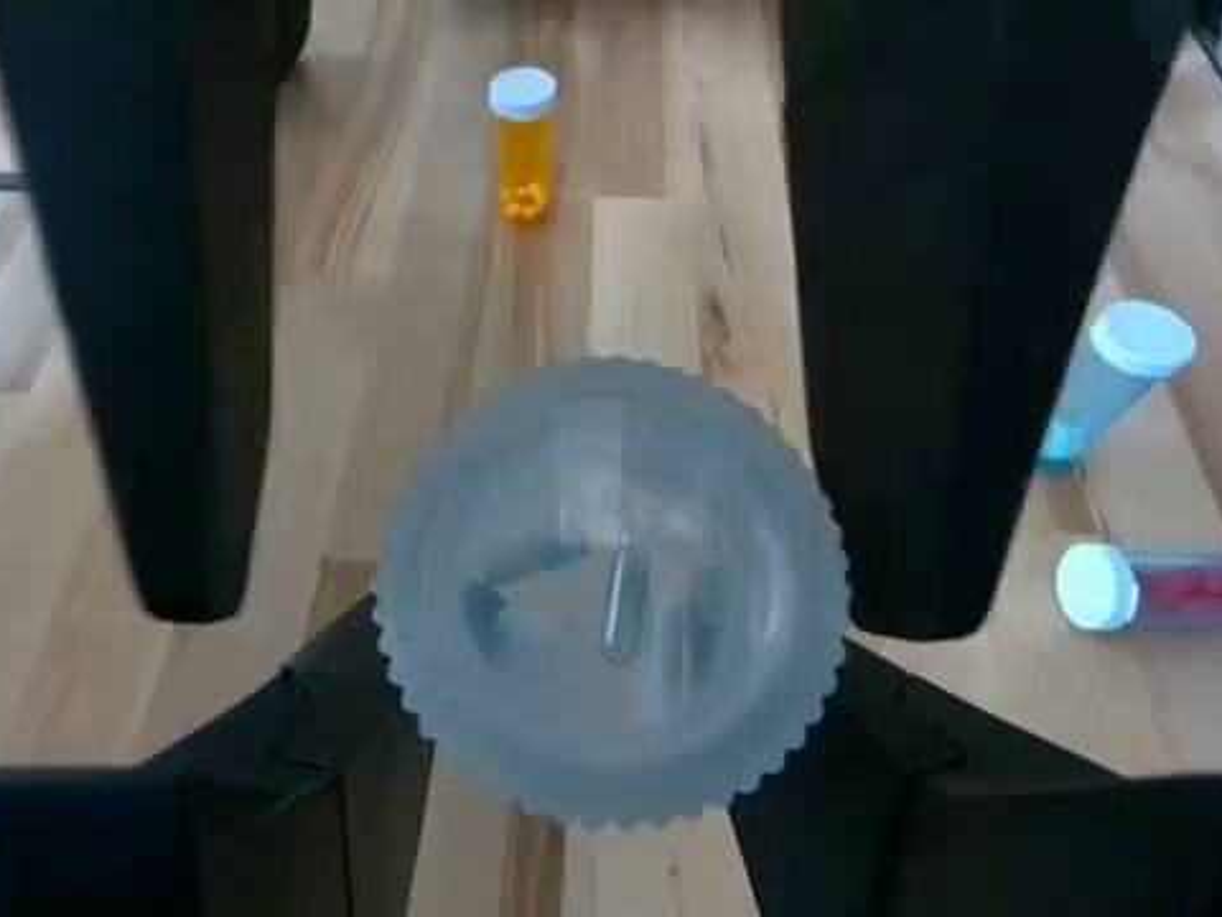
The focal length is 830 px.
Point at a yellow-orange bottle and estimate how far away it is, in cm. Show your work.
Location: (525, 85)
Edge pixels: (523, 67), (523, 222)
Size in the image = 222 − 67 = 155 px
Physical size ≈ 6.6 cm
Distance = focal length × physical size ÷ size in the image = 830 × 6.6 ÷ 155 = 35.3 cm
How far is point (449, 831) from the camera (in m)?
0.239
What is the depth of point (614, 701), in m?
0.068
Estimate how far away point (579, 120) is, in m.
0.423
